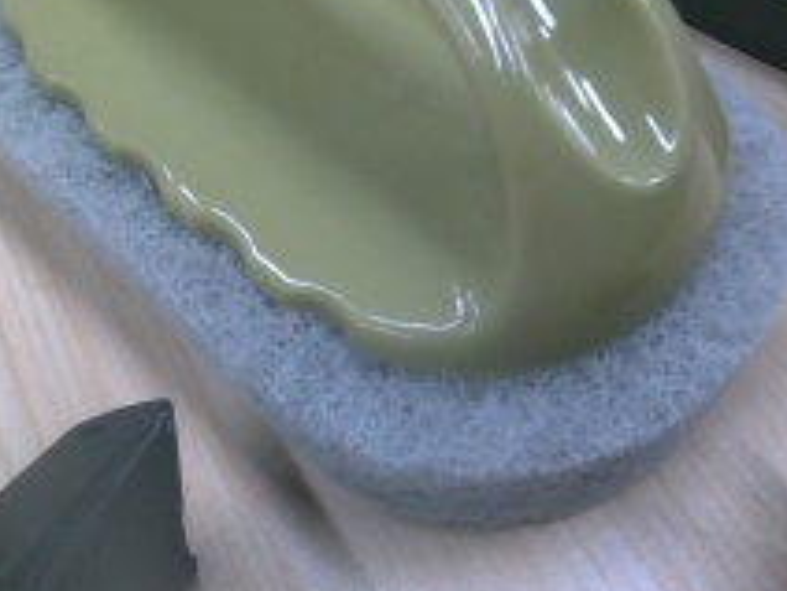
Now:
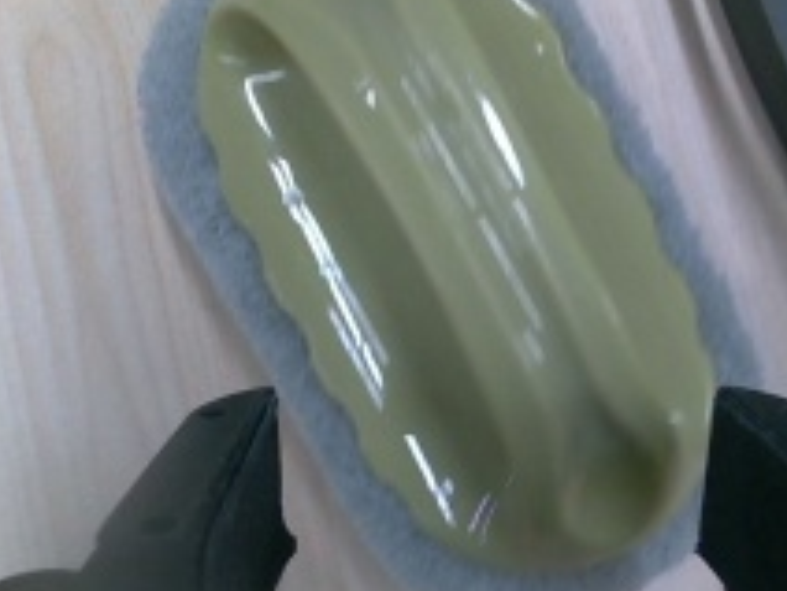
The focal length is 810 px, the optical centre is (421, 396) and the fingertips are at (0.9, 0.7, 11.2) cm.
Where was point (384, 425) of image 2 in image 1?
[281, 217]
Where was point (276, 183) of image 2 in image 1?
[94, 24]
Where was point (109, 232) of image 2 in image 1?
out of view
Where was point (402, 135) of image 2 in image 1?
out of view
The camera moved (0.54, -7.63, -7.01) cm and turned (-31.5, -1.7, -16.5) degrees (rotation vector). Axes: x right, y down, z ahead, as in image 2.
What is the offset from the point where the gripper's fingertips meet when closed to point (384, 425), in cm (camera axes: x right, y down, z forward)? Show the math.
Match in image 1: (281, 217)
Lens distortion: small
Without the rotation = (281, 217) rotated by (31.5, 1.7, 16.5) degrees = (417, -424)
Disparity in y = -424 - 425 = -849 px
Pixels from centre = -424 - 396 = -820 px
Depth = (focal length · move down - pixels from centre · move ahead) / disparity = (810 · (-7.63) - (-820) · (-7.01)) / (-849) = (-6180.3 - 5748.2) / (-849) = -11928.5 / (-849) = 14.1 cm
Right of the camera = (x - centre x) · depth / focal length = (384 - 421) · 14.1 / 810 = -0.6 cm
Down from the camera = (y - centre y) · depth / focal length = (425 - 396) · 14.1 / 810 = 0.5 cm
Offset = (right, down, depth) - fingertips = (-0.6, 0.5, 14.1) - (0.9, 0.7, 11.2) = (-1.5, -0.2, 2.9) cm
Between the fingers? no
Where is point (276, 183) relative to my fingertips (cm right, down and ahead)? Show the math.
Match in image 1: (94, 24)
Lens distortion: small
Without the rotation = (94, 24) rotated by (31.5, 1.7, 16.5) degrees = (200, -961)
Disparity in y = -961 - 183 = -1144 px
Pixels from centre = -961 - 396 = -1357 px
Depth = (focal length · move down - pixels from centre · move ahead) / disparity = (810 · (-7.63) - (-1357) · (-7.01)) / (-1144) = (-6180.3 - 9512.57) / (-1144) = -15692.87 / (-1144) = 13.7 cm
Right of the camera = (x - centre x) · depth / focal length = (276 - 421) · 13.7 / 810 = -2.5 cm
Down from the camera = (y - centre y) · depth / focal length = (183 - 396) · 13.7 / 810 = -3.6 cm
Offset = (right, down, depth) - fingertips = (-2.5, -3.6, 13.7) - (0.9, 0.7, 11.2) = (-3.4, -4.3, 2.5) cm
Between the fingers? no
